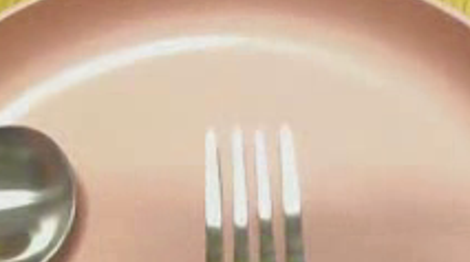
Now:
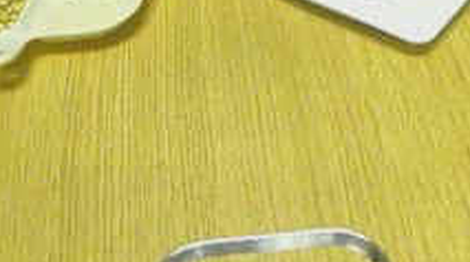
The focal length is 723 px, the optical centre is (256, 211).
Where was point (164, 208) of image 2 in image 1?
out of view
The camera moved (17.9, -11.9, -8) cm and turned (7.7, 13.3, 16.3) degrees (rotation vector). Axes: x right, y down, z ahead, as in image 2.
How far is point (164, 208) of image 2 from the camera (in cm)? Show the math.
Same point in image 1: out of view, so can't triangulate
Estimated depth ≈ 35.7 cm
